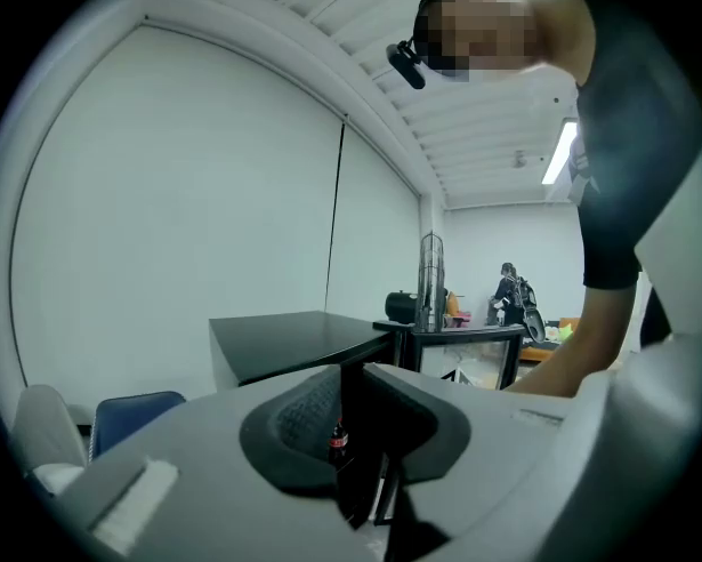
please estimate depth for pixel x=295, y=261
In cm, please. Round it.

~96 centimetres

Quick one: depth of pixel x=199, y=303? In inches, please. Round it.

~23 inches

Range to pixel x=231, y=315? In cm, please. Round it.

~70 centimetres

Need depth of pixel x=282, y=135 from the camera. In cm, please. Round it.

~80 centimetres

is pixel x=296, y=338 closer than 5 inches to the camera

no

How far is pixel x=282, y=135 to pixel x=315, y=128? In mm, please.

~312 millimetres

